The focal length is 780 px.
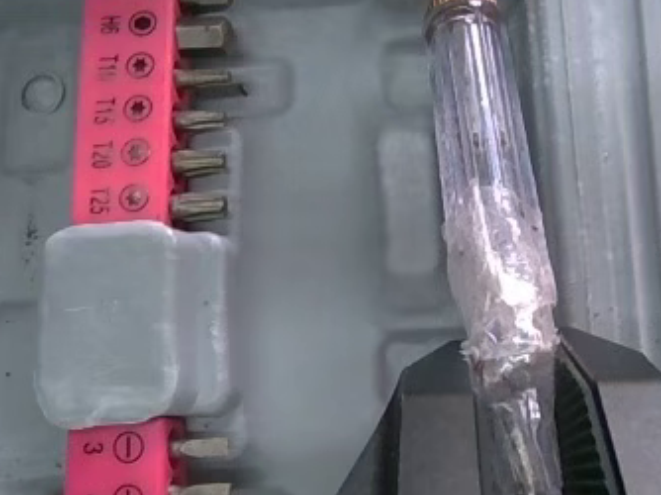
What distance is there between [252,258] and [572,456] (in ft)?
0.22

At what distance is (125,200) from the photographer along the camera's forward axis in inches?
5.07

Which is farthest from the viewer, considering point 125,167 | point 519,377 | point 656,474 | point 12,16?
point 12,16

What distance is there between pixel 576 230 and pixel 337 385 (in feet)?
0.14

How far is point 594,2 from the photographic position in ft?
0.40

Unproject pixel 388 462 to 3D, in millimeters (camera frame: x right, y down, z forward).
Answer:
(6, 20, 73)

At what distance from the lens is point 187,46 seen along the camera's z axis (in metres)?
0.14

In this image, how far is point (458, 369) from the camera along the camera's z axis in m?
0.09

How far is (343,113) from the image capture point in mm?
133

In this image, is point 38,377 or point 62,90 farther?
point 62,90

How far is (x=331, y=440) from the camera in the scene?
120 millimetres

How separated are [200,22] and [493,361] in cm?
8.1

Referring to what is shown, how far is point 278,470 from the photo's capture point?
0.12 meters

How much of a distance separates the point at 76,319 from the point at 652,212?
0.09 metres

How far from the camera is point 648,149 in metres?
0.12

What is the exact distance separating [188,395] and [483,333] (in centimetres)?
5.0

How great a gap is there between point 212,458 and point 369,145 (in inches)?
2.21

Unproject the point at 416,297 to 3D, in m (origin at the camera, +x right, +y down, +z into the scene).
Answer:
(0.014, 0.008, 0.121)

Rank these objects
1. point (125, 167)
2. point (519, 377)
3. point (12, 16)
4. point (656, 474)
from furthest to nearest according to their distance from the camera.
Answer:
point (12, 16)
point (125, 167)
point (519, 377)
point (656, 474)

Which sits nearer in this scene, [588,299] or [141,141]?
[588,299]

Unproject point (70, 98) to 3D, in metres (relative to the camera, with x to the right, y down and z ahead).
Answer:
(-0.045, -0.026, 0.145)

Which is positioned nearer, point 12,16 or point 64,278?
point 64,278

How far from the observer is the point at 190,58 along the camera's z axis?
14.0 centimetres
